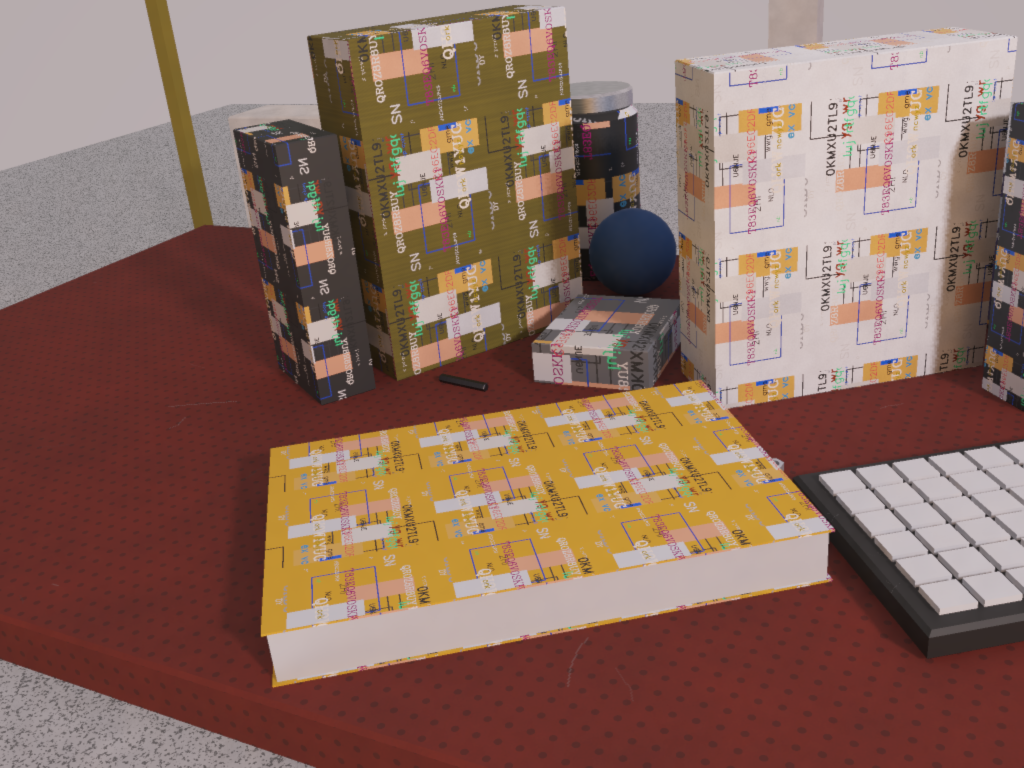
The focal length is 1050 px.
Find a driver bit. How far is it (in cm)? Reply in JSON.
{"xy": [463, 382], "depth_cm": 68.2}
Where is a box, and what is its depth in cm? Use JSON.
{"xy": [306, 256], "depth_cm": 63.9}
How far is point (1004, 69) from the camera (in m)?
0.572
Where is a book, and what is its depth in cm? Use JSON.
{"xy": [523, 529], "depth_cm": 47.2}
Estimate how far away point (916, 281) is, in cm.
61.3
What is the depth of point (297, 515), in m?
0.500
